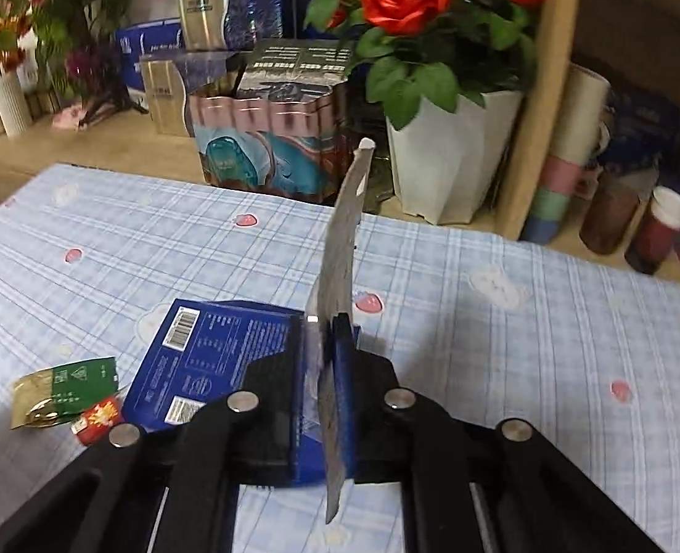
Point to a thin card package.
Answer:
[340, 234]

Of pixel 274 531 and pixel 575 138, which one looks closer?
pixel 274 531

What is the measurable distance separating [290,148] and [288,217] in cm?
8.5

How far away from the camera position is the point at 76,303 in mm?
330

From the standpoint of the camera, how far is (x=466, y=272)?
38.6 centimetres

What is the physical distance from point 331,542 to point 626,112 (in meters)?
0.715

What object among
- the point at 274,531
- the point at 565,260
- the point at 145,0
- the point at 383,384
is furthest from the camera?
the point at 145,0

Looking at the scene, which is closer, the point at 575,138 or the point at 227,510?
the point at 227,510

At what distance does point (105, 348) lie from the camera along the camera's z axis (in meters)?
0.297

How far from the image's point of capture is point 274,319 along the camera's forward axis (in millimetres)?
286

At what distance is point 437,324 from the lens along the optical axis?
338mm

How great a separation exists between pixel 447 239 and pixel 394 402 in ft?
1.200

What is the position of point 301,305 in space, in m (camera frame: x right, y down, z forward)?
(-0.036, 0.027, 0.350)

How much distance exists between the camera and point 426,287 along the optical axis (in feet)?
1.215

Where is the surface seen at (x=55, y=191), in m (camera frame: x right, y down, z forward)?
(-0.467, -0.128, 0.485)

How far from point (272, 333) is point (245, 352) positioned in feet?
0.085

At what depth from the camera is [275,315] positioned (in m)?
0.288

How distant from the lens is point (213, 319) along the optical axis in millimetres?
281
